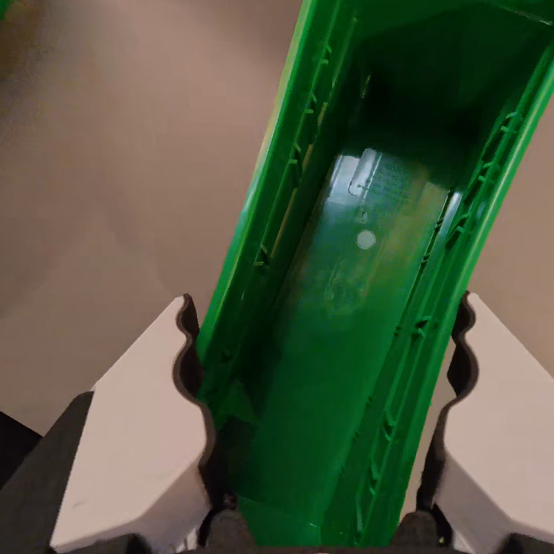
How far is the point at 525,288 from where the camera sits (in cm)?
31.5

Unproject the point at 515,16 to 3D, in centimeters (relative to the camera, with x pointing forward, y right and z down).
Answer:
(15.7, 10.2, -10.8)

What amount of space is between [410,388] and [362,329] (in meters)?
0.075

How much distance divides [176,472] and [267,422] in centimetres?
14.9

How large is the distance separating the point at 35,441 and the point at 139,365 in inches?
14.19

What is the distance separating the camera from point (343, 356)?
0.676 ft

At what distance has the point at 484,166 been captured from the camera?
0.154 meters

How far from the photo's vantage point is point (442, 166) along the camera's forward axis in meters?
0.219

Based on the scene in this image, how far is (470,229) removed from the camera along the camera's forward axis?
13.3 cm

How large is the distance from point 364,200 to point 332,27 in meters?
0.083

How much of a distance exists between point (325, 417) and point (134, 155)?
11.60 inches

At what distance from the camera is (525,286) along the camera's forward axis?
1.033ft

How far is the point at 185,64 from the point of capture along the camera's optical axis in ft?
1.211

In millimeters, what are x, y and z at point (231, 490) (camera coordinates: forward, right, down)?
(202, -26, 125)

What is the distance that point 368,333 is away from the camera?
206mm

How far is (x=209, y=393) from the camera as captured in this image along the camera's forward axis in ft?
0.496

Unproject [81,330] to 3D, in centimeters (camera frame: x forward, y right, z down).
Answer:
(36.4, -17.7, 5.4)
